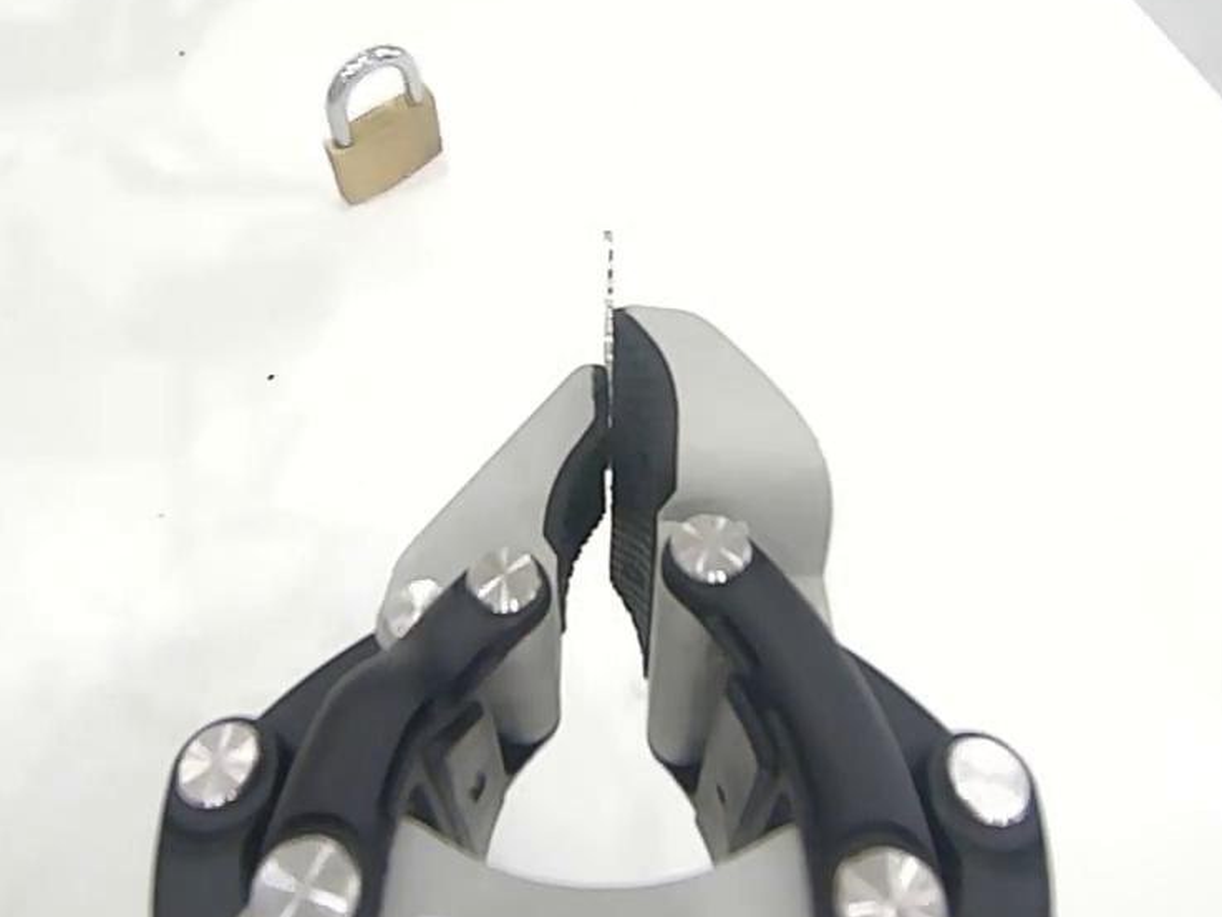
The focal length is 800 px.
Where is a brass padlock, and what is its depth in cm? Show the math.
Pixel: (392, 143)
Edges: (327, 143), (431, 92)
Apparent size = sqrt((431 - 327)^2 + (143 - 92)^2) = 116 px
True size: about 4.2 cm
Depth = focal length * true size / apparent size = 800 * 4.2 / 116 = 29.0 cm
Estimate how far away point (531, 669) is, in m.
0.086
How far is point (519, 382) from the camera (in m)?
0.278
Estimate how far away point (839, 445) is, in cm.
27.6
